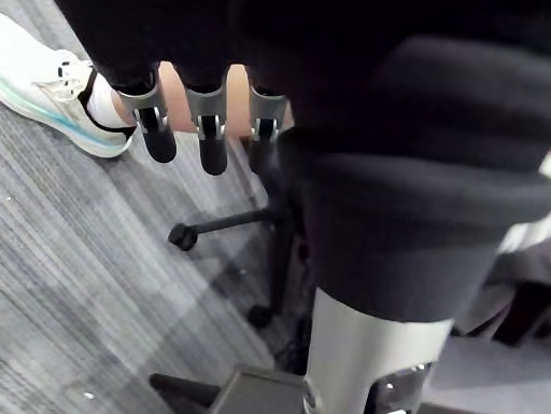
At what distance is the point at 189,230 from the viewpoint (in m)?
0.74

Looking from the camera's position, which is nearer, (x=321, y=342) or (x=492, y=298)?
(x=321, y=342)

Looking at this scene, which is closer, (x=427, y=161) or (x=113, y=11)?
(x=427, y=161)

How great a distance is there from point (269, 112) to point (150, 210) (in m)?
0.62

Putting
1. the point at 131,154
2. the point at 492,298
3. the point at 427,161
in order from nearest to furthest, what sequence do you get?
the point at 427,161
the point at 492,298
the point at 131,154

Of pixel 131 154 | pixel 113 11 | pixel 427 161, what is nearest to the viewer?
pixel 427 161

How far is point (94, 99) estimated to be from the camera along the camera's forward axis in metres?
0.55

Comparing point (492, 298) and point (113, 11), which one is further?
point (492, 298)

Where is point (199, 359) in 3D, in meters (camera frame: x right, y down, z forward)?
(-0.180, 0.360, 0.758)

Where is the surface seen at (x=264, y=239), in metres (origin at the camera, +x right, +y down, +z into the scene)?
(-0.034, 0.097, 0.951)

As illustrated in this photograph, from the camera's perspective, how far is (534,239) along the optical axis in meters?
0.48

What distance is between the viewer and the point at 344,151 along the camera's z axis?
0.170ft

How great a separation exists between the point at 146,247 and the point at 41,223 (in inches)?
7.58

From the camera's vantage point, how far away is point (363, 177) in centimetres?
5.0

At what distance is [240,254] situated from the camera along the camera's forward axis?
87.9 cm

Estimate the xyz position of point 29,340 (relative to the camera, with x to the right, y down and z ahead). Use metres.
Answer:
(-0.406, 0.220, 0.531)

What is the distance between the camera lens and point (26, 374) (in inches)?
20.58

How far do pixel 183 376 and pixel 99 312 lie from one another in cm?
24.9

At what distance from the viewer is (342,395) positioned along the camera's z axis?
0.251 feet

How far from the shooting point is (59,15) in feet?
1.98

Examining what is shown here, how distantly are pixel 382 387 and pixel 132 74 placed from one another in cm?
11.3

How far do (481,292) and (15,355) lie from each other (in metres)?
0.76

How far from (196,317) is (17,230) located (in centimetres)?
39.7
